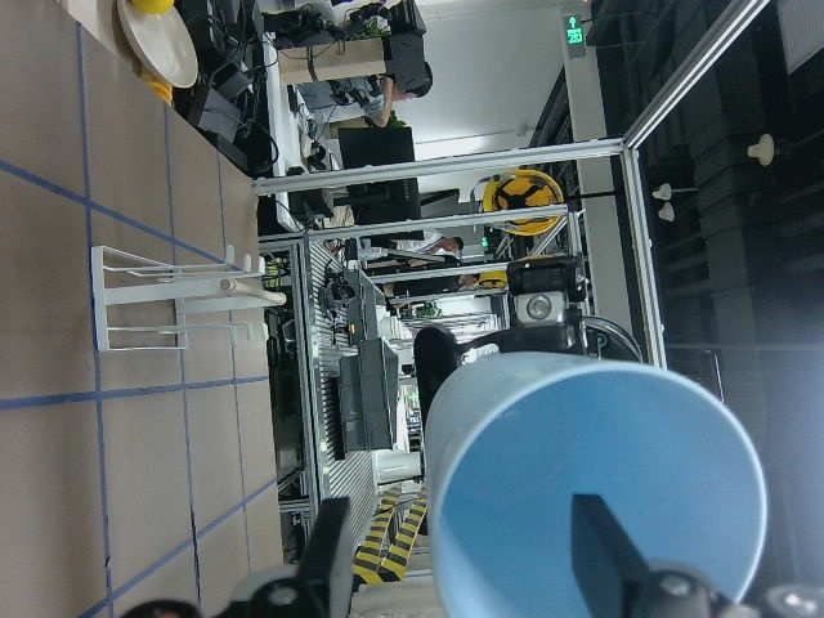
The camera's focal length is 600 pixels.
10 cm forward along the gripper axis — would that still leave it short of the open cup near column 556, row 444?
no
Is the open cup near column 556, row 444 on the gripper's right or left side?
right
